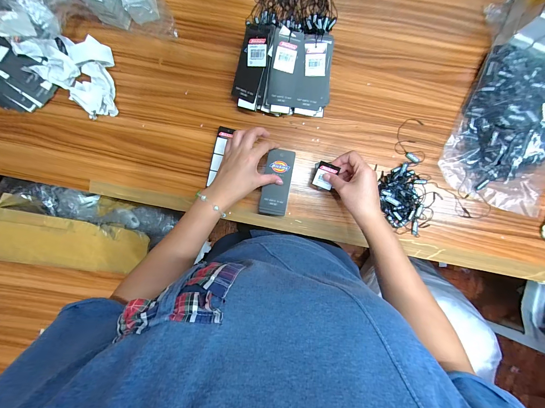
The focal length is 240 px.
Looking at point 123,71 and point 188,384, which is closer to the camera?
point 188,384

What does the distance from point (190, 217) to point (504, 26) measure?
66.4 centimetres

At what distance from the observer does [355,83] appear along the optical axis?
0.477 meters

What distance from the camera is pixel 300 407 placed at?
15.4 cm

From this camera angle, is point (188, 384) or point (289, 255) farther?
point (289, 255)

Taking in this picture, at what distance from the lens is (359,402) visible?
158mm

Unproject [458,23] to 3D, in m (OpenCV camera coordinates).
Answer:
(0.356, -0.345, 0.466)

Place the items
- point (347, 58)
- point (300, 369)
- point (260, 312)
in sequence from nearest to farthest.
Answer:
point (300, 369) < point (260, 312) < point (347, 58)

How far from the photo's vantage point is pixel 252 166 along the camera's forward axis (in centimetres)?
39.2

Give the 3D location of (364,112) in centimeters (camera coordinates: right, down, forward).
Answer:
(18.3, -18.1, 48.3)

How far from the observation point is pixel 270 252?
0.356 meters

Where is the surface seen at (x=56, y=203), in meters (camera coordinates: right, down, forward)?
(-0.506, 0.000, 0.571)

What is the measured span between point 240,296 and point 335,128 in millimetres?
390

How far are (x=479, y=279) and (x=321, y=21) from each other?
1.606 m

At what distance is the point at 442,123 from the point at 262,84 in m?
0.355

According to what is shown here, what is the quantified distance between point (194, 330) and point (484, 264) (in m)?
0.569

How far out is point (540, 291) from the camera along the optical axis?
93.1 centimetres

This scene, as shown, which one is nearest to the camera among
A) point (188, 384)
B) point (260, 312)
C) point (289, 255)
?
point (188, 384)

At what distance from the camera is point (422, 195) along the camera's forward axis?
1.564ft

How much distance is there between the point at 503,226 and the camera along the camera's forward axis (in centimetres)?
48.0

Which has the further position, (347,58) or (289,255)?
(347,58)

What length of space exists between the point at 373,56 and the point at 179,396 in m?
0.581

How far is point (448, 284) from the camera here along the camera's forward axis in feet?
3.566
